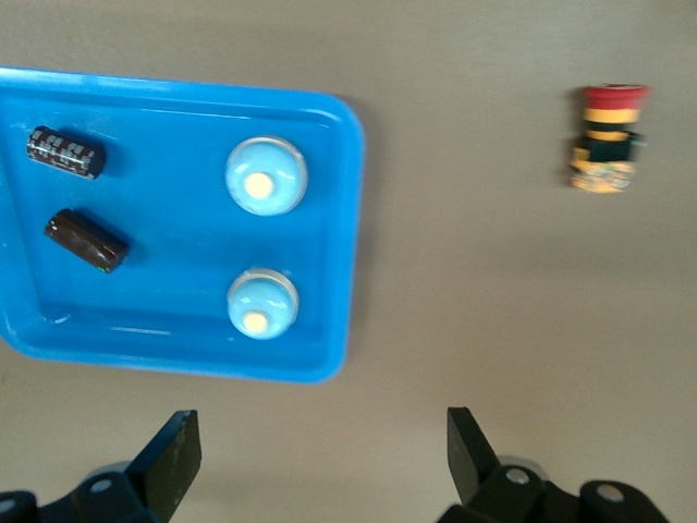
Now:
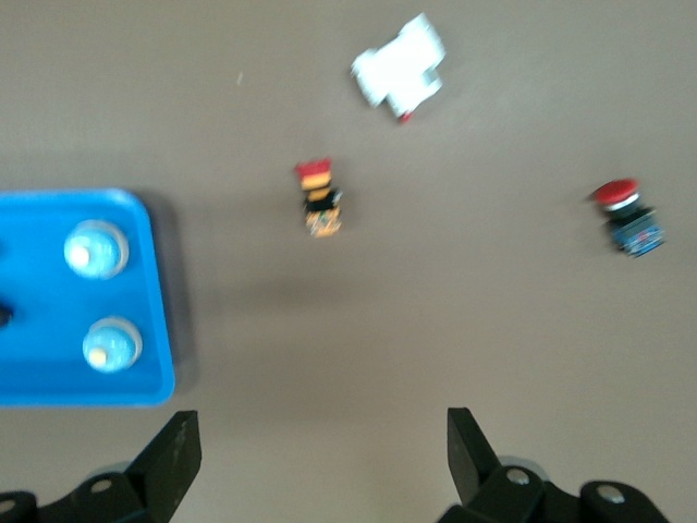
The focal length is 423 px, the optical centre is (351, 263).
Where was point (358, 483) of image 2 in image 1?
hidden
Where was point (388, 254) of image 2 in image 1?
[657, 223]
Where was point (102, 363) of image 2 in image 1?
[259, 330]
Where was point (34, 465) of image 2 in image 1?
[134, 427]
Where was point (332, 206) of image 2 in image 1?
[632, 152]
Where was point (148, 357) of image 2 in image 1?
[304, 321]
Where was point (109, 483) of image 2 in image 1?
on the gripper
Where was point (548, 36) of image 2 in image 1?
out of view
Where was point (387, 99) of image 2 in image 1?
out of view
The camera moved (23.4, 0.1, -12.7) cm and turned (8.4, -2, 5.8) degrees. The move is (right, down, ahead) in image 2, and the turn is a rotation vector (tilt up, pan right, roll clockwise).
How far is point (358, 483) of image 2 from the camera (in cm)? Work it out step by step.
Match in image 1: hidden, so can't triangulate
Depth by eye ≈ 57.1 cm
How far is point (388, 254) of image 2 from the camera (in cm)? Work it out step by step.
Match in image 1: (657, 223)
Lens distortion: small
Without the rotation = (657, 223) rotated by (-8.4, 2, -5.8) degrees = (675, 253)
Disparity in x = 675 - 388 = 287 px
Pixels from centre = 675 - 351 = 324 px
Depth = (focal length × move right - pixels from centre × move ahead) / disparity = (423 × 23.4 - 324 × (-12.7)) / 287 = (9898.2 - (-4114.8)) / 287 = 14013 / 287 = 48.8 cm
